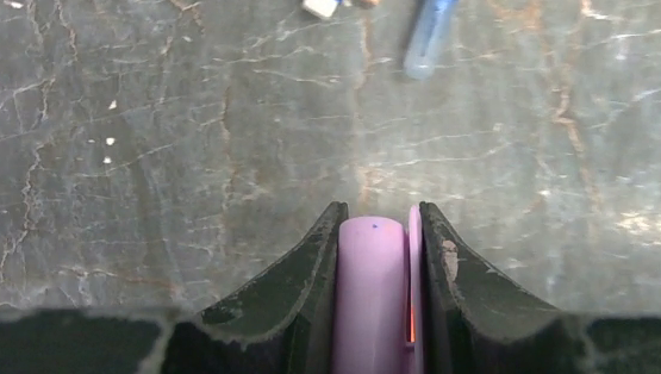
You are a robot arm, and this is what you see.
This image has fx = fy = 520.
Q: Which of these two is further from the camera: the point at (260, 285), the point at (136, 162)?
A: point at (136, 162)
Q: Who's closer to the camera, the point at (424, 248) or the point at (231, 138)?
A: point at (424, 248)
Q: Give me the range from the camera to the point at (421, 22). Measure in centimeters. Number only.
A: 19.2
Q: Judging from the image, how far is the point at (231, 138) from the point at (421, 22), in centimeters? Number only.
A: 8.6
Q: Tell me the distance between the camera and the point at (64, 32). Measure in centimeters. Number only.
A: 19.1
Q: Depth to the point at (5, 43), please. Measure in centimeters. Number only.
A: 19.0
